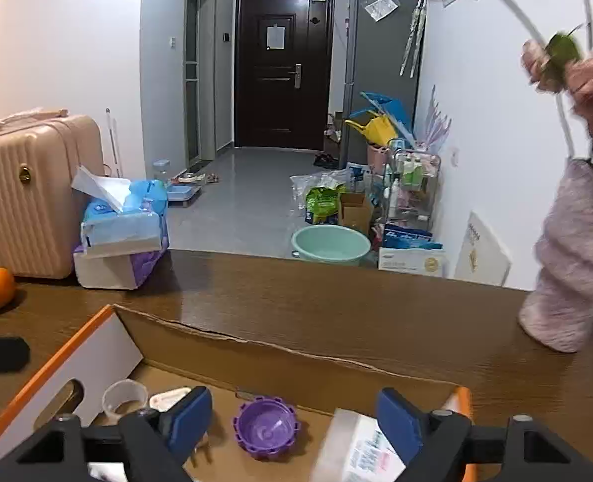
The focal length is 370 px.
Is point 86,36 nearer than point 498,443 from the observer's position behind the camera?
No

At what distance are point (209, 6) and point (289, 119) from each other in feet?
5.773

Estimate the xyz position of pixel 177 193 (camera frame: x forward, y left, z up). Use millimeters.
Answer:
(2869, 951, 400)

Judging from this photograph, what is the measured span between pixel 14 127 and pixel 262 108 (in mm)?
4343

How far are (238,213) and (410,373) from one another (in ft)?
8.290

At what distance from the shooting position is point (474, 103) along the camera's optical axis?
1.396 m

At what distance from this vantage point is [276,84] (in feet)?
14.282

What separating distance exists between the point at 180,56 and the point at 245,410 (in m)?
3.407

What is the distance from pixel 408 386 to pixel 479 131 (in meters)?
1.372

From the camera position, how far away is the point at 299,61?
4199 millimetres

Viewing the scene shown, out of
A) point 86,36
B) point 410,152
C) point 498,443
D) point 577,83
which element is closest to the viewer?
point 498,443

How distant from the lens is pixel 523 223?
0.936 m

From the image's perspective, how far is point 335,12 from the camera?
12.702 ft

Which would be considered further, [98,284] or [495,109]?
[495,109]

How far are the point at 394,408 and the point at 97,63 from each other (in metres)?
2.985

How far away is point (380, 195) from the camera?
2220mm

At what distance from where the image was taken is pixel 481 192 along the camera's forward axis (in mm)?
1287

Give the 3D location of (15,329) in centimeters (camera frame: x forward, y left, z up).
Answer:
(38.1, 37.6, -9.9)

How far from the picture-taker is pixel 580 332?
370 millimetres

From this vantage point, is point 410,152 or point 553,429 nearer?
point 553,429

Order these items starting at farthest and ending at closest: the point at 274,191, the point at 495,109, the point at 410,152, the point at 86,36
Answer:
the point at 274,191, the point at 86,36, the point at 410,152, the point at 495,109

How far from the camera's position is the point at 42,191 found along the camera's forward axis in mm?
407

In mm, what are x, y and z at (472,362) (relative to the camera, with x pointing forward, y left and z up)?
(372, -202, -132)
